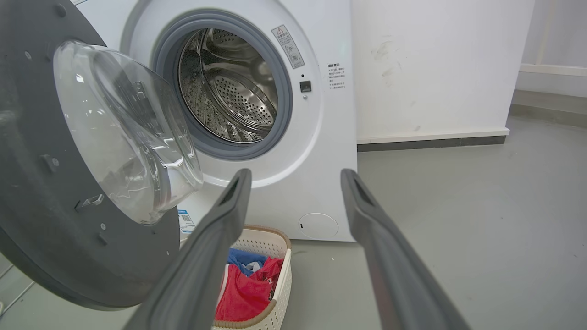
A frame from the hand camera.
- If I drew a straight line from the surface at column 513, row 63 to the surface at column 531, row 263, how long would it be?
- About 74.0 centimetres
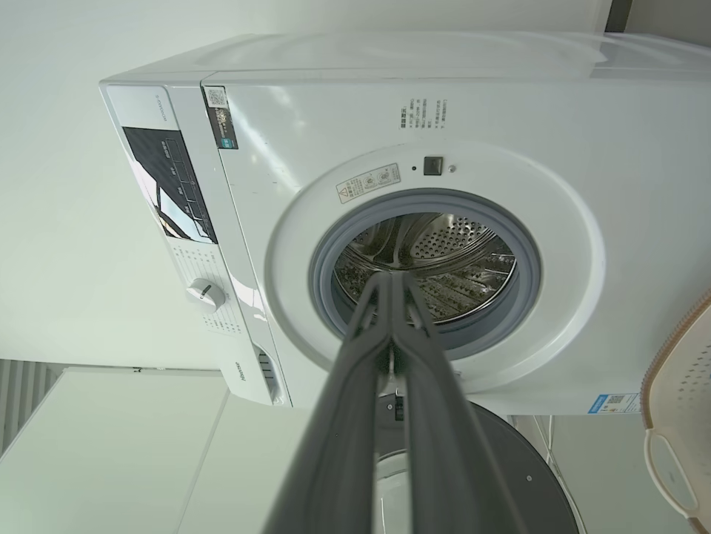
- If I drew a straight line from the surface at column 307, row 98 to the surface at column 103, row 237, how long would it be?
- About 124.2 centimetres
